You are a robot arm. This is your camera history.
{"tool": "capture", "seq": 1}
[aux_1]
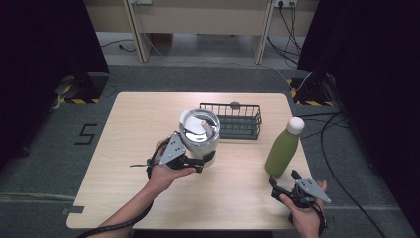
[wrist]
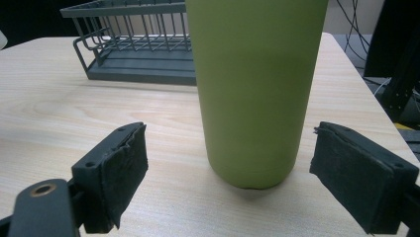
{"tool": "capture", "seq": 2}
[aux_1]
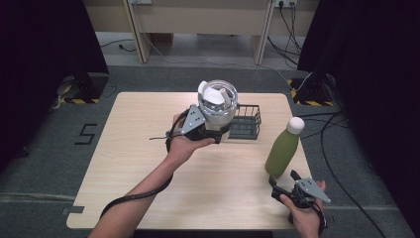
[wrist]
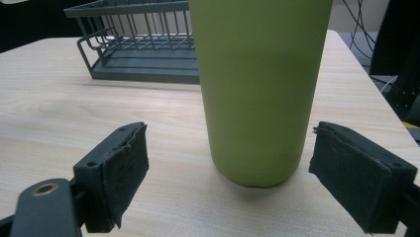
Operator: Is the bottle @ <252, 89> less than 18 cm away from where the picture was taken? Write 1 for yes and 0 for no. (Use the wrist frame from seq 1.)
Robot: 1
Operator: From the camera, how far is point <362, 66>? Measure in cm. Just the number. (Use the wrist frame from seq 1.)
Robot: 152.4
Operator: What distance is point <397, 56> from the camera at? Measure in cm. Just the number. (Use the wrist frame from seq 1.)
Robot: 114.7
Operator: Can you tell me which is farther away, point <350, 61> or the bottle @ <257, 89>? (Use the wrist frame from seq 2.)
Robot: point <350, 61>
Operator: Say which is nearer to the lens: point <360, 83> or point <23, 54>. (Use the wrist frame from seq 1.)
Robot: point <360, 83>
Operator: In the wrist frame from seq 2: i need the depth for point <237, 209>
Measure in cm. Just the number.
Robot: 14.6
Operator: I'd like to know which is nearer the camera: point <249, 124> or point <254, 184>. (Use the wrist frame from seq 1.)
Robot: point <249, 124>
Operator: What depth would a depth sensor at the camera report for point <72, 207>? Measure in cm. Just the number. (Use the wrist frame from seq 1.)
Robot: 5.2
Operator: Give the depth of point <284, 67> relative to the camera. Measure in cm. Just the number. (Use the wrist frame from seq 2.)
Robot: 10.4
